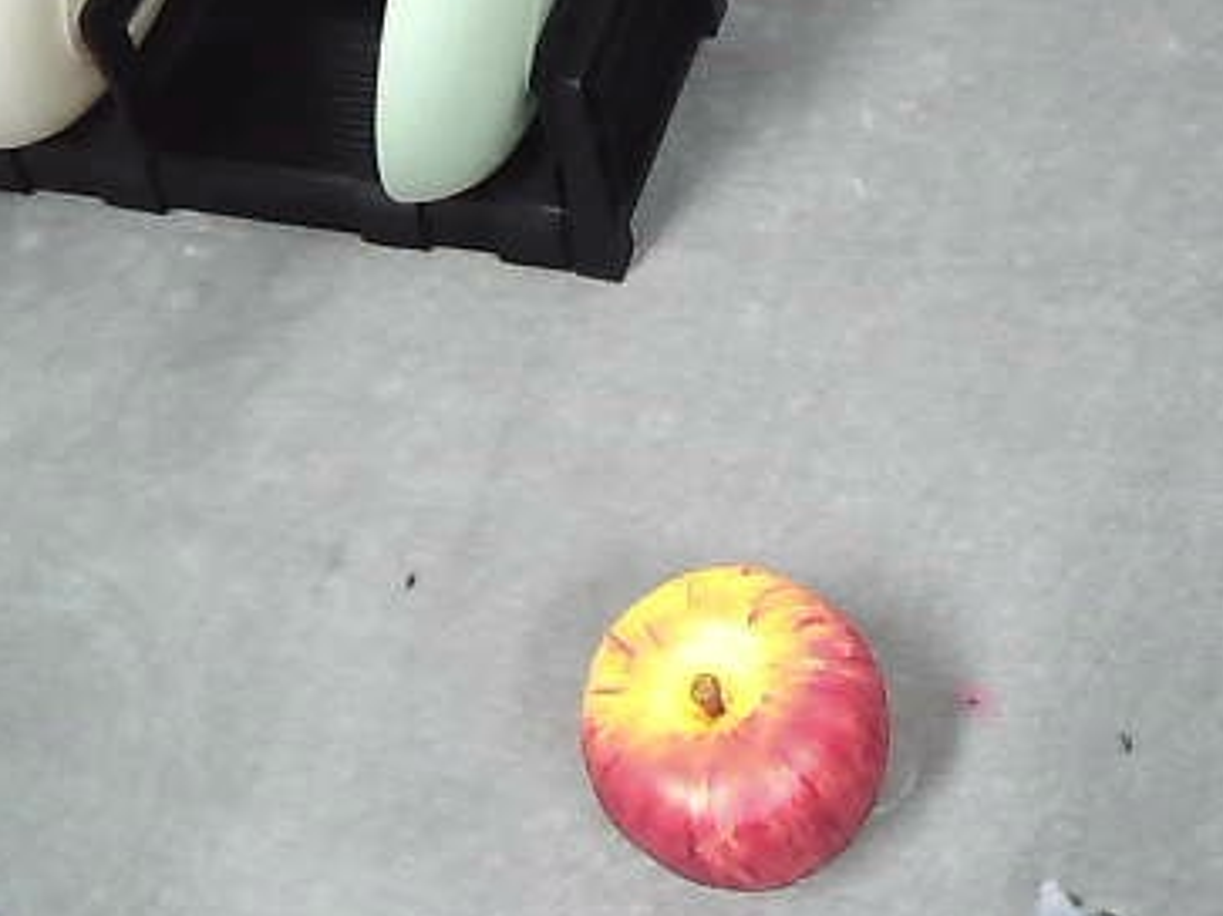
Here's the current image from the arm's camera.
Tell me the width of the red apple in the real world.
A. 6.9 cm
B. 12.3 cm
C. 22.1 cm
A
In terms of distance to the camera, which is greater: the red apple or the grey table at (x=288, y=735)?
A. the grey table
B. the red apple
A
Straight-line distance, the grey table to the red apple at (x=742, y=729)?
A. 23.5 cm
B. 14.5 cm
B
